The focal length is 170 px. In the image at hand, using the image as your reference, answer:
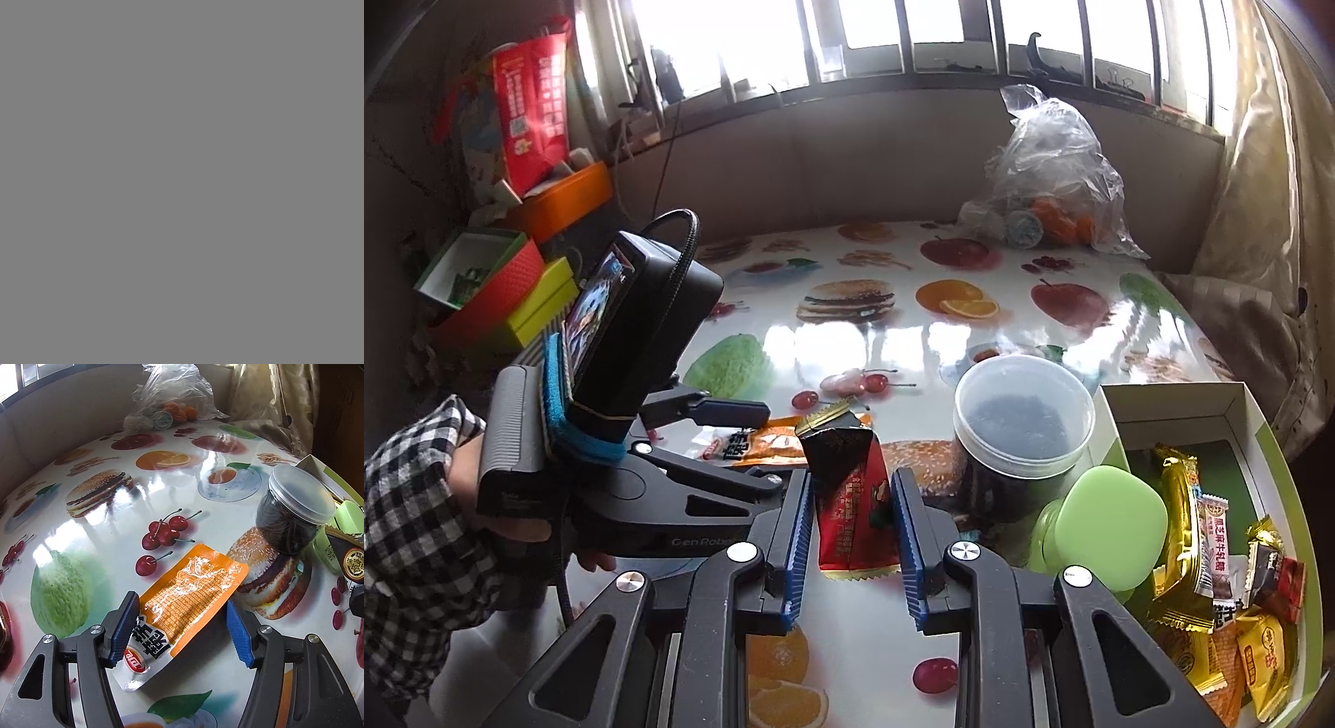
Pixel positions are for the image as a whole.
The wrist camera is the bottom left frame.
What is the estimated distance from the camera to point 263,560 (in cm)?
14.3

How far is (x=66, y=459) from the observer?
26.4 cm

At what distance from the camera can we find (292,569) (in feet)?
0.454

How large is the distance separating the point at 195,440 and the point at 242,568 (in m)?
0.269

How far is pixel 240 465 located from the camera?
23.1cm

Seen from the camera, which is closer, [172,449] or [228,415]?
[172,449]

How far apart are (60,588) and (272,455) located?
385 mm

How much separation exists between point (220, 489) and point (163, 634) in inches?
6.63

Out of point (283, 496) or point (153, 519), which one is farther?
point (153, 519)

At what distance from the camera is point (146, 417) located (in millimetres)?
287

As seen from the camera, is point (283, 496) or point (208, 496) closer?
point (283, 496)

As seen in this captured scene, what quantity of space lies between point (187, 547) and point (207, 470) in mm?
127

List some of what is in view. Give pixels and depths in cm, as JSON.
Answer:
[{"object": "fruit-print table", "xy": [125, 521], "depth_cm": 16.6}, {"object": "orange snack packet", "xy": [195, 597], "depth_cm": 11.3}]

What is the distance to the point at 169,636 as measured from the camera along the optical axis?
0.323 feet

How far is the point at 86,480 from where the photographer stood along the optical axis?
211mm

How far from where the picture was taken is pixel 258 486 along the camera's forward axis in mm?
204

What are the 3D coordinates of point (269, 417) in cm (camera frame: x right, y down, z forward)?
(34.8, -51.5, 47.3)

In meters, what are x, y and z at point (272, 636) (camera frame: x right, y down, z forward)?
(0.044, 0.043, 0.066)
